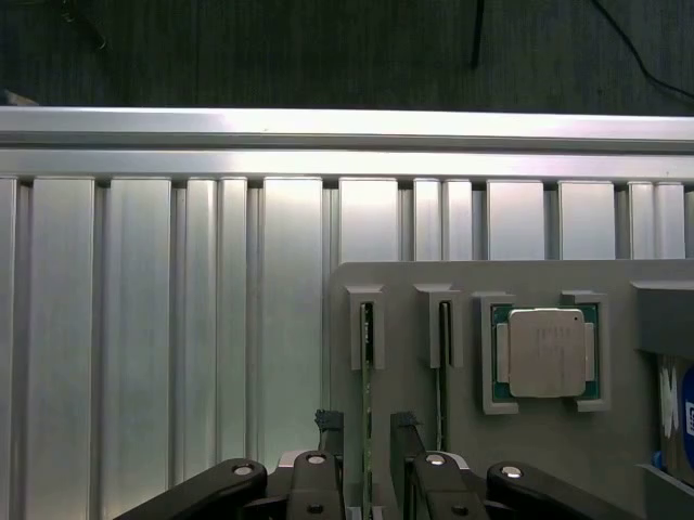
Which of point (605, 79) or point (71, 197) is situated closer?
point (71, 197)

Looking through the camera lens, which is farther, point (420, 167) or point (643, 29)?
point (643, 29)

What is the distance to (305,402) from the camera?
0.723ft

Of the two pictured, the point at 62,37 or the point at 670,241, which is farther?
the point at 62,37

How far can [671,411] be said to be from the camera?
0.208 m

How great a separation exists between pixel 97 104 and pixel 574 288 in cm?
118.0

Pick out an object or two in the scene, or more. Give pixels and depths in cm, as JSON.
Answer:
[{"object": "table", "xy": [163, 325], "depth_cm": 22.0}, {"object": "ram", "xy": [367, 417], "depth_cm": 20.1}, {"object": "grey holder", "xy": [466, 428], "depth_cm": 21.5}, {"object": "square silver CPU", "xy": [548, 352], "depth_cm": 20.6}]

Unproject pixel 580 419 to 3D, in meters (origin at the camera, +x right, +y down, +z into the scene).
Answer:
(0.121, 0.080, 0.218)

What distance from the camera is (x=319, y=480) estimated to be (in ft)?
0.317

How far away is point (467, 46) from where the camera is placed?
3.644 ft

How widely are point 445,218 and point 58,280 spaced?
20.5 centimetres

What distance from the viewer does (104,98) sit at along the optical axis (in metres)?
1.048

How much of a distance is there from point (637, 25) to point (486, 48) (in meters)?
0.430

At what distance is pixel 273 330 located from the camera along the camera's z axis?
22.2 cm

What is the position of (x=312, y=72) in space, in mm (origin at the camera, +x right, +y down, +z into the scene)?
(-85, -491, 1080)

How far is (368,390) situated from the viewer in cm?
20.2

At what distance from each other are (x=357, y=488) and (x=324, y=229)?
0.133m

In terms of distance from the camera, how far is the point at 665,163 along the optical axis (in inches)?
9.26
